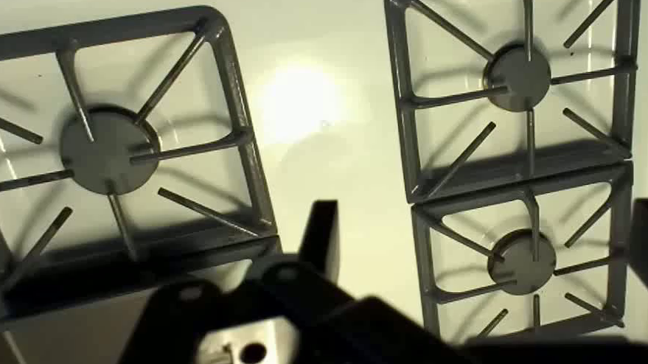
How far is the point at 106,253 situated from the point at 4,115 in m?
0.156

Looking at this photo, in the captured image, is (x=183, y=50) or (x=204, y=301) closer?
(x=204, y=301)

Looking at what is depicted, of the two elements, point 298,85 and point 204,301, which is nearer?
point 204,301

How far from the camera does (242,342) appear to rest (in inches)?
4.57

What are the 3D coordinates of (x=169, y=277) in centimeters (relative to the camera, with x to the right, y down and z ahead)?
(-15.0, 9.3, 56.0)

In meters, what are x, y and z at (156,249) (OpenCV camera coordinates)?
(-0.164, 0.066, 0.566)

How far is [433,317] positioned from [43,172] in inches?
17.19

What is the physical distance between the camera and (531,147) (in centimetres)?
57.5

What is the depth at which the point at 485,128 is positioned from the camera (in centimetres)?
56.2

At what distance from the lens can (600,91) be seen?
0.571 meters

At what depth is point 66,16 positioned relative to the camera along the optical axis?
474mm

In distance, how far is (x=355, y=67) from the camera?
1.684 feet

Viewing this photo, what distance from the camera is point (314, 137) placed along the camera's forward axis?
538 mm

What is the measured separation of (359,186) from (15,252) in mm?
336

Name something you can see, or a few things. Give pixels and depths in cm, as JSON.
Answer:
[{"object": "white stove", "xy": [309, 169], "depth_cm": 55.1}]

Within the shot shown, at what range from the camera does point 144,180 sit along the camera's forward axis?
53.4 centimetres

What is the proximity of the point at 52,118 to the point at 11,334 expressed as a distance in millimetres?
207

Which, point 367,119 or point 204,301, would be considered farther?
point 367,119
